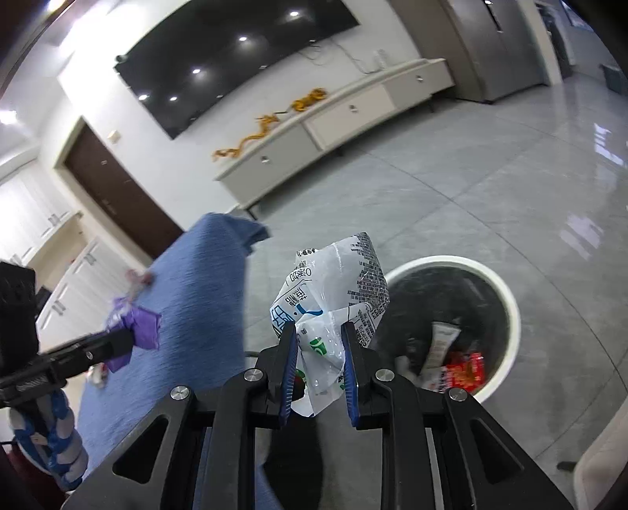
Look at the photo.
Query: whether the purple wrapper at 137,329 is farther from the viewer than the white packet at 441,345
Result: No
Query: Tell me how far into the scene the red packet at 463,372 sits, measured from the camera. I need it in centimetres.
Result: 33.9
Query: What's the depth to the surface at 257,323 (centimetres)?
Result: 91.0
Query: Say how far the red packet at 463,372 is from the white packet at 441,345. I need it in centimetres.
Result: 7.1
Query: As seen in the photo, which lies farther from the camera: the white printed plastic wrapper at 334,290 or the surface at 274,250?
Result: surface at 274,250
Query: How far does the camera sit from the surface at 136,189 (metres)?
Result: 2.007
